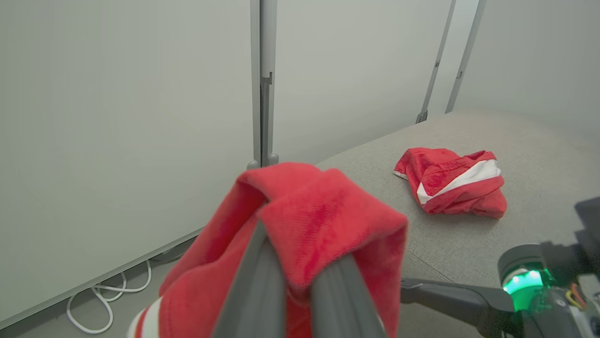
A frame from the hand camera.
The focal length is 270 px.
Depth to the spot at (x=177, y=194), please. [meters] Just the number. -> 0.680
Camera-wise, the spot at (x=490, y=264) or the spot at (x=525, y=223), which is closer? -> spot at (x=490, y=264)
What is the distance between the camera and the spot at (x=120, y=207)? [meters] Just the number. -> 0.595
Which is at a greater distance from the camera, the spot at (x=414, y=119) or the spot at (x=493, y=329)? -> spot at (x=414, y=119)
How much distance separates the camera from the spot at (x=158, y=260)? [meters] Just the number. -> 0.761
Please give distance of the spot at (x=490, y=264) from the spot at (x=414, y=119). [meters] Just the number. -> 1.232
